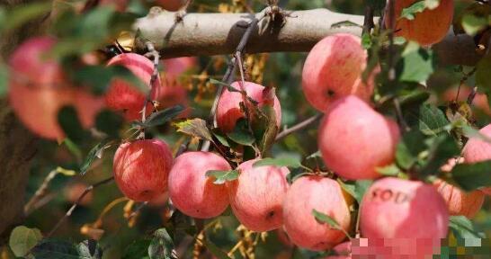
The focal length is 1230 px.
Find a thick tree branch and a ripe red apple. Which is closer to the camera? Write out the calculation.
Thick tree branch: pixel (269, 40), depth: about 168.4 cm
Ripe red apple: pixel (38, 87), depth: about 112.2 cm
Compare the depths: 112.2 < 168.4
Closer: ripe red apple
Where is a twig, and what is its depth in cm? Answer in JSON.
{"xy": [232, 71], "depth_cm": 157.0}
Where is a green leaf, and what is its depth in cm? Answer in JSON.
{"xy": [279, 162], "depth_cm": 134.4}
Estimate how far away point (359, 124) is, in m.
1.23
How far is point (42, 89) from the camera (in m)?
1.13
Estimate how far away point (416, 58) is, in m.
1.26
